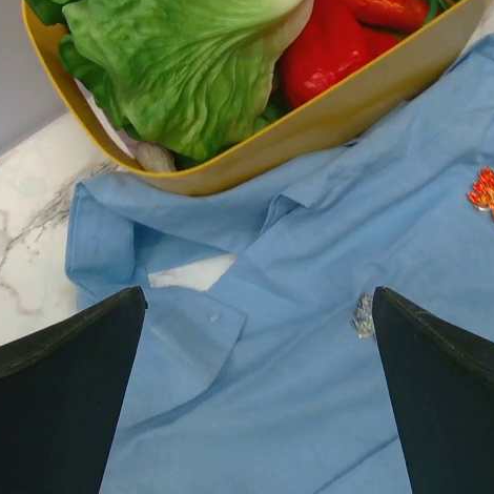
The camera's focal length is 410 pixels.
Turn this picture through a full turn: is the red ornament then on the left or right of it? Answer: right
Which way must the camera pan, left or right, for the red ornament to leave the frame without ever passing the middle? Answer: left
